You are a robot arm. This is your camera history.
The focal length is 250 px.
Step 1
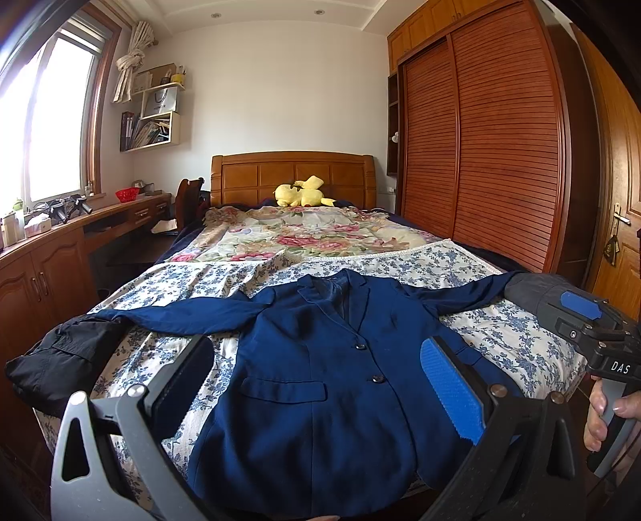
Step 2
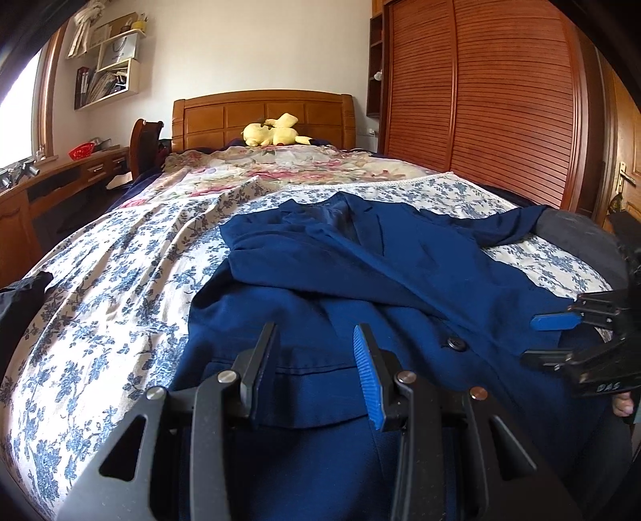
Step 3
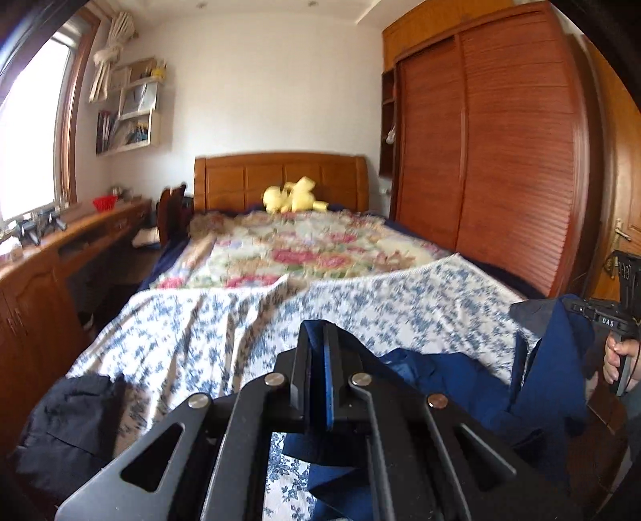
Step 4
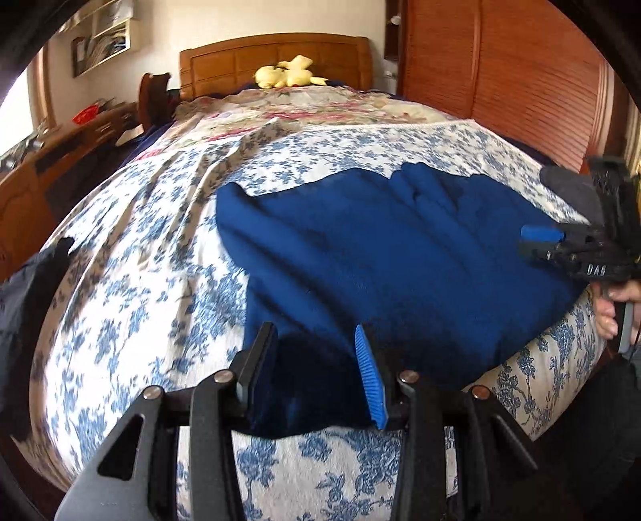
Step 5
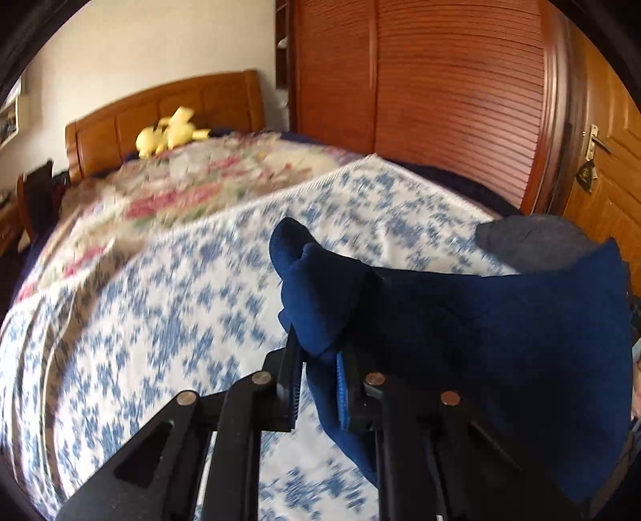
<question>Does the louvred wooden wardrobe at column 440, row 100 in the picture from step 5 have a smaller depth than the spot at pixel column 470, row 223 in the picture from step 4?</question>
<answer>no</answer>
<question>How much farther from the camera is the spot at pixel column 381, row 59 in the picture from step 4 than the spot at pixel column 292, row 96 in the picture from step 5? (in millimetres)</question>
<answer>211 mm</answer>
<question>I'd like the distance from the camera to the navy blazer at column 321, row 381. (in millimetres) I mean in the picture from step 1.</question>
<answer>about 357 mm</answer>
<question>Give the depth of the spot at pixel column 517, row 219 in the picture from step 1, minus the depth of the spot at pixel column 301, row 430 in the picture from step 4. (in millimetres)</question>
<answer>666 mm</answer>
